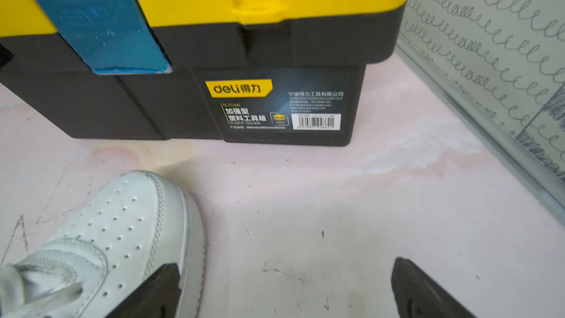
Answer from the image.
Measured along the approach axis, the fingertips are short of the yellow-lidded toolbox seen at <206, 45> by 9.3 cm.
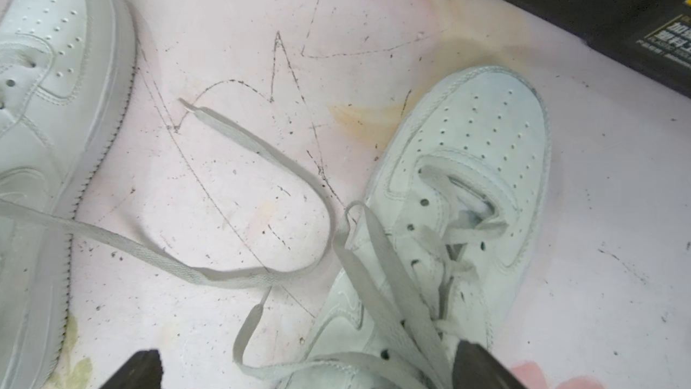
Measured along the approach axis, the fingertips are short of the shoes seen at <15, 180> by 11.0 cm.
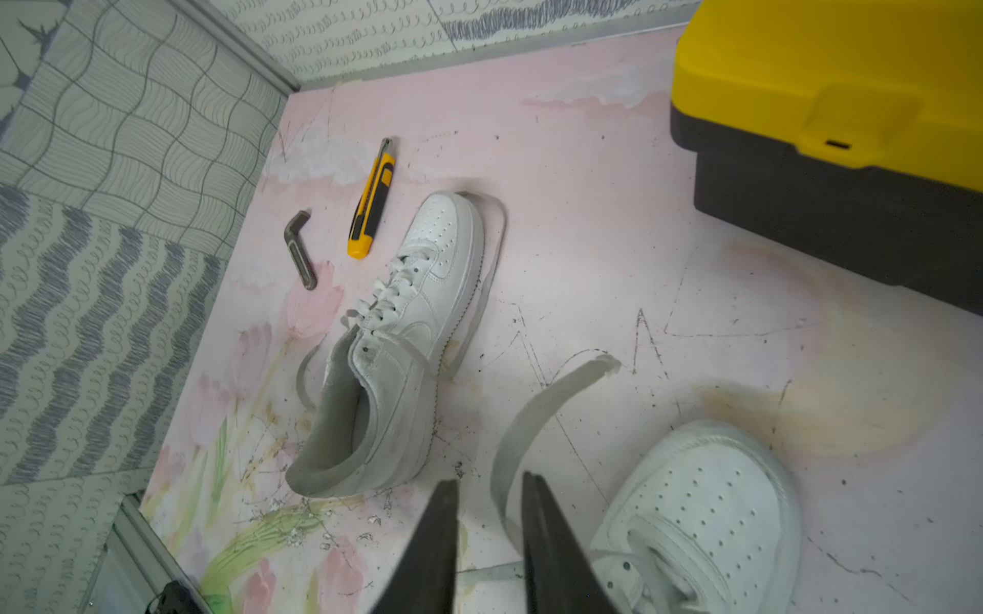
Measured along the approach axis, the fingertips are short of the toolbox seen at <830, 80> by 8.6 cm.
